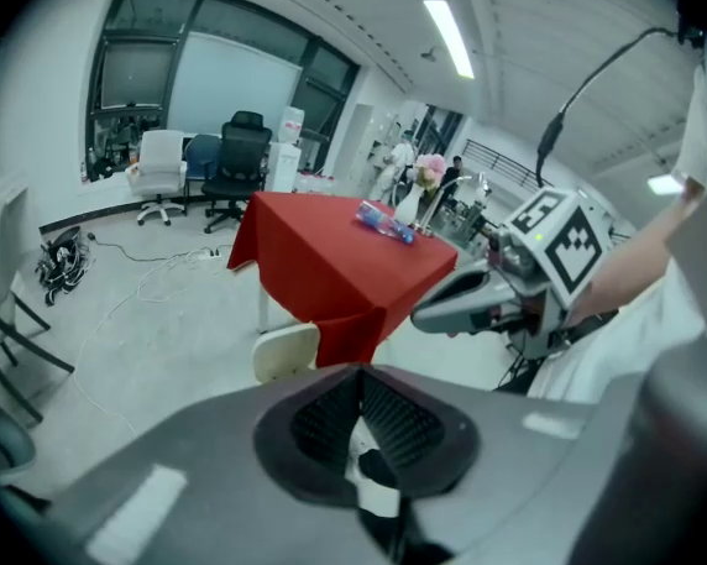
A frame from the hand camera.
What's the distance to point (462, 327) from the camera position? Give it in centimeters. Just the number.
16.2
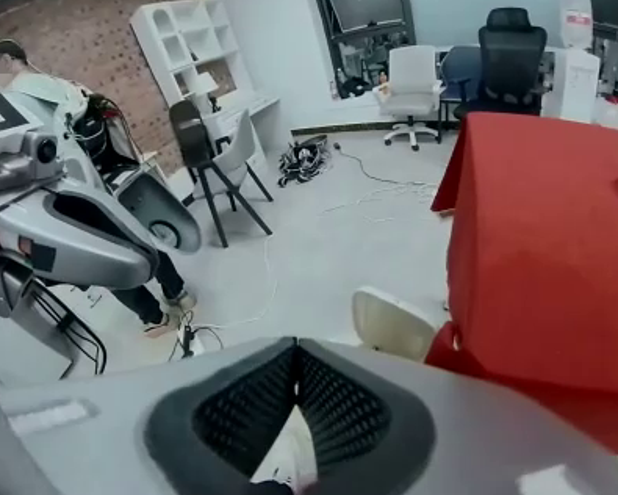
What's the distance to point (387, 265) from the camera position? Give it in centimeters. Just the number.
119.5
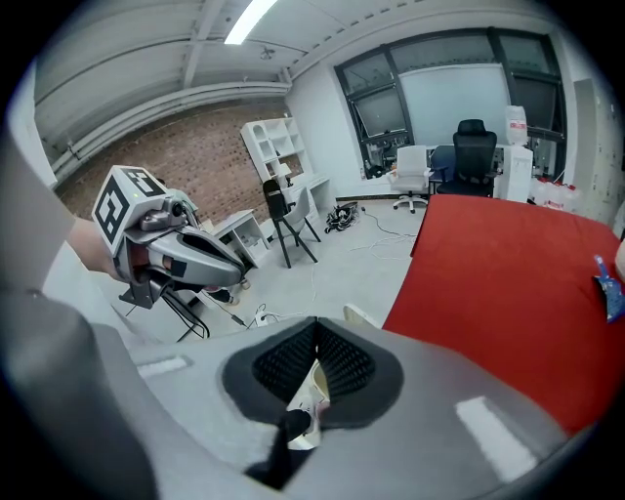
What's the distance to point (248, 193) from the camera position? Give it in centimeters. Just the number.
221.7
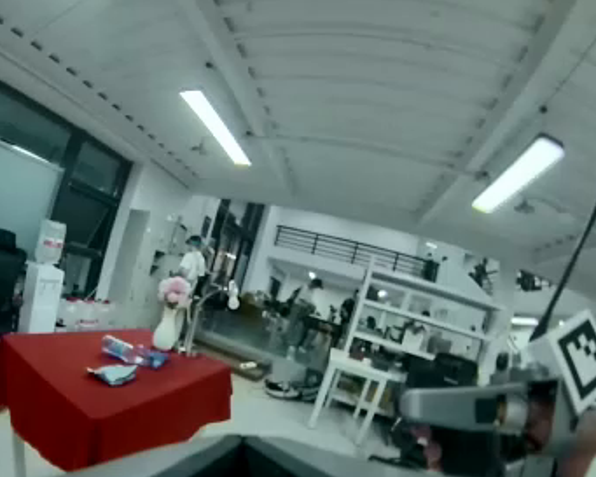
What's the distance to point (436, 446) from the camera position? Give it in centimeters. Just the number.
17.9
